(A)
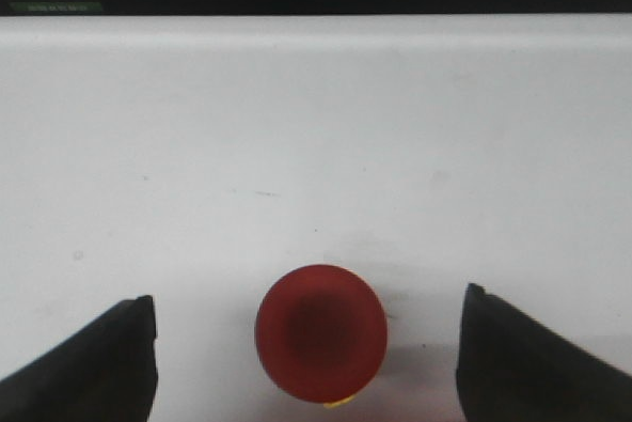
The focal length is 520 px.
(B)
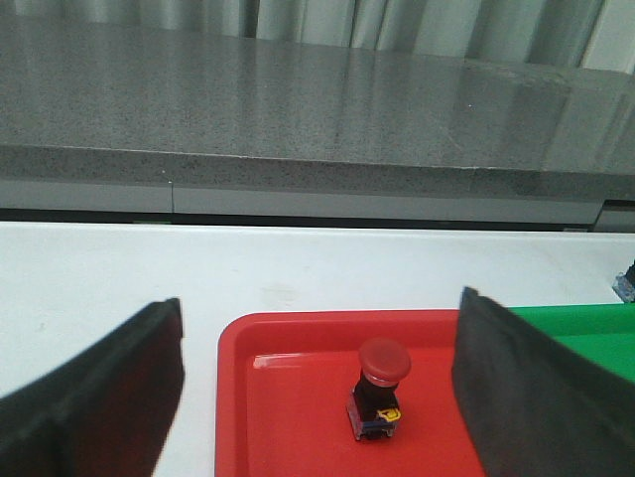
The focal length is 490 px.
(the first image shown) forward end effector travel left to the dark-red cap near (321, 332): 26 mm.
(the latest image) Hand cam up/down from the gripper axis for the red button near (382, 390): Down.
